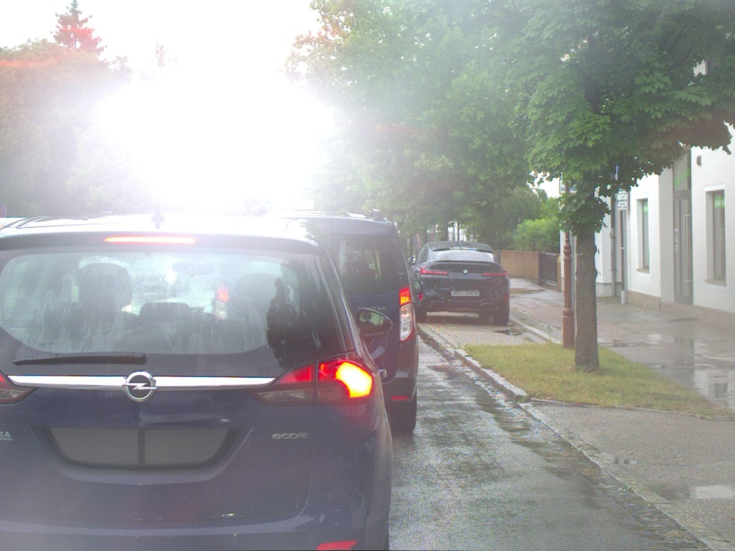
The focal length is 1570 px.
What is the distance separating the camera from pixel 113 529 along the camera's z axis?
5.30 metres

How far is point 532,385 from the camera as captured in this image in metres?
16.4

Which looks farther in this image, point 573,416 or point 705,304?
point 705,304

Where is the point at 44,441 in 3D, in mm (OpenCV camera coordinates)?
(-1109, 565, 5388)

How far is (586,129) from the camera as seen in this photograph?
16.1m

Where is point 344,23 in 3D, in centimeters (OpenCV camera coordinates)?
(-70, -753, 4719)

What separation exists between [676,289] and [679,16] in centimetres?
1569

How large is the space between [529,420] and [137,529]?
9.18m

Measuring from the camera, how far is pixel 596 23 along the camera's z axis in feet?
51.1

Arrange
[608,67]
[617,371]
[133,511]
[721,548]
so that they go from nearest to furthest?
[133,511] → [721,548] → [608,67] → [617,371]

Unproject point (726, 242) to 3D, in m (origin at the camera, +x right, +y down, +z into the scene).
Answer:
(6.46, -0.58, 28.46)

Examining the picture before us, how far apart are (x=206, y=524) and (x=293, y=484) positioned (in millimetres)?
347

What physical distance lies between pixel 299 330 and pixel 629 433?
776 cm

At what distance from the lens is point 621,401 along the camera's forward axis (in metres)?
15.2

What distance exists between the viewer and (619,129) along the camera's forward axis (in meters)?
16.0

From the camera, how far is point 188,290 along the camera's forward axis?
17.8 feet

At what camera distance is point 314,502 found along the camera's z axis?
5429 mm

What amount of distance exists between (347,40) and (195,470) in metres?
38.5

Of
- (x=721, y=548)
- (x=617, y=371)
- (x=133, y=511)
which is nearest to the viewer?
(x=133, y=511)

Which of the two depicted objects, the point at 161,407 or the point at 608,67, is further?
the point at 608,67

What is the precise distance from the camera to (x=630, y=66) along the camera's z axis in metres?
16.3

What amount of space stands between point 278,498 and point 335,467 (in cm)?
22

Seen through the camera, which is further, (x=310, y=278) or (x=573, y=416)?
(x=573, y=416)
